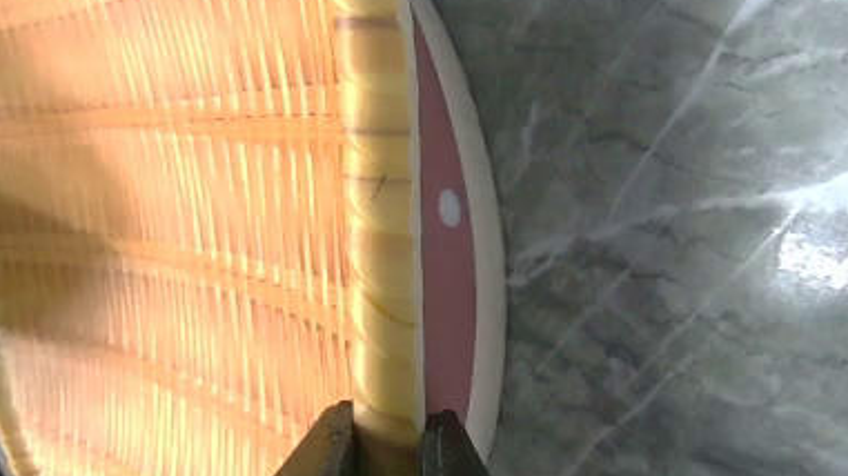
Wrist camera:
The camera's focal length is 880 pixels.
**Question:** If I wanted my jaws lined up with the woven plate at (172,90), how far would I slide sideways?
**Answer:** Left 1.9 inches

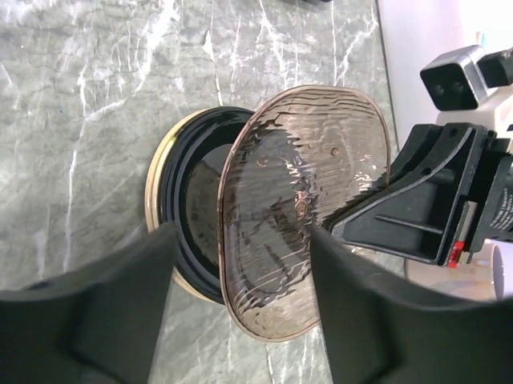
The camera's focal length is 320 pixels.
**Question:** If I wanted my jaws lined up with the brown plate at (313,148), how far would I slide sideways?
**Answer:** Right 1.5 inches

